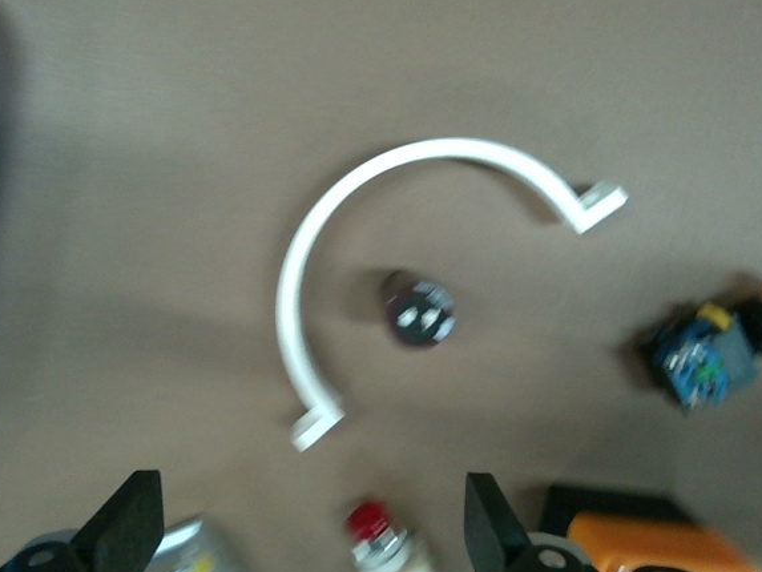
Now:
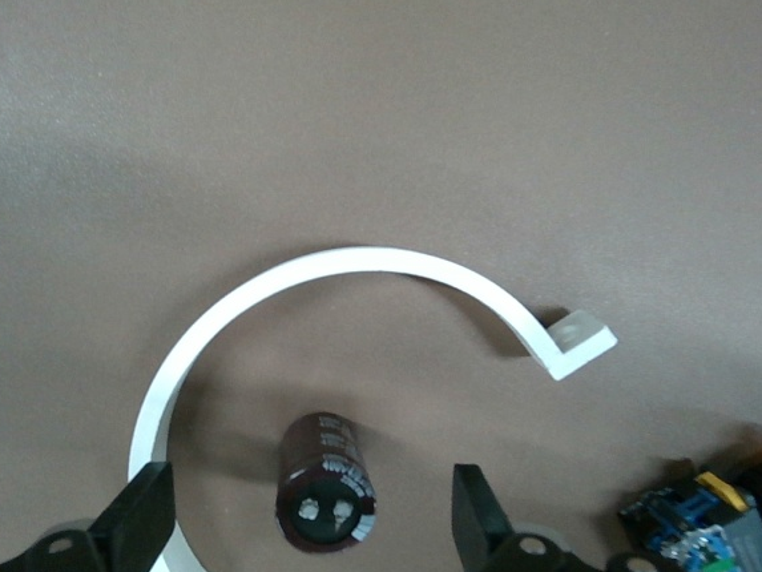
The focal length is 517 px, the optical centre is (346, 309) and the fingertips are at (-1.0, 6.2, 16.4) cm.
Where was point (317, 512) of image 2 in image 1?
[411, 318]
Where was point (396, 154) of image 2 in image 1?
[457, 71]
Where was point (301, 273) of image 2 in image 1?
[393, 159]
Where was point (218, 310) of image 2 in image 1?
[337, 189]
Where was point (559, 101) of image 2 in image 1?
[583, 19]
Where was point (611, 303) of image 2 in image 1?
[627, 177]
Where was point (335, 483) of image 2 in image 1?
[423, 300]
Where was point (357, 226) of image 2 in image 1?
[429, 128]
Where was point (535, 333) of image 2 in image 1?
[563, 194]
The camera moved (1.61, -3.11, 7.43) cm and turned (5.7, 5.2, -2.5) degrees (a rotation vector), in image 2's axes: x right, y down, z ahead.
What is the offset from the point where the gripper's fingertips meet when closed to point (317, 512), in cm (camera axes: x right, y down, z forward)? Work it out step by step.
Match in image 1: (411, 318)
Lens distortion: small
Corrected for the turn = (411, 318) rotated by (-5.7, -5.2, 2.5) degrees = (362, 371)
Disparity in y = 371 - 512 = -141 px
Pixels from centre = 371 - 309 = 62 px
Depth = (focal length * move down - pixels from centre * move ahead) / disparity = (517 * (-3.11) - 62 * 7.43) / (-141) = (-1607.87 - 460.66) / (-141) = -2068.53 / (-141) = 14.7 cm
Right of the camera = (x - centre x) * depth / focal length = (317 - 346) * 14.7 / 517 = -0.8 cm
Down from the camera = (y - centre y) * depth / focal length = (512 - 309) * 14.7 / 517 = 5.8 cm
Offset = (right, down, depth) - fingertips = (-0.8, 5.8, 14.7) - (-1.0, 6.2, 16.4) = (0.2, -0.4, -1.7) cm
Would the fingertips close on that exact spot? yes
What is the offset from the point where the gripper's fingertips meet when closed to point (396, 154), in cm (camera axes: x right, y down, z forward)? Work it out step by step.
Match in image 1: (457, 71)
Lens distortion: small
Corrected for the turn = (457, 71) rotated by (-5.7, -5.2, 2.5) degrees = (414, 138)
Disparity in x = 414 - 396 = 18 px
Pixels from centre = 414 - 346 = 68 px
Depth = (focal length * move right - pixels from centre * move ahead) / disparity = (517 * 1.61 - 68 * 7.43) / 18 = (832.37 - 505.24) / 18 = 327.13 / 18 = 18.2 cm
Right of the camera = (x - centre x) * depth / focal length = (396 - 346) * 18.2 / 517 = 1.8 cm
Down from the camera = (y - centre y) * depth / focal length = (154 - 309) * 18.2 / 517 = -5.5 cm
Offset = (right, down, depth) - fingertips = (1.8, -5.5, 18.2) - (-1.0, 6.2, 16.4) = (2.8, -11.7, 1.8) cm
Would the fingertips close on that exact spot? no
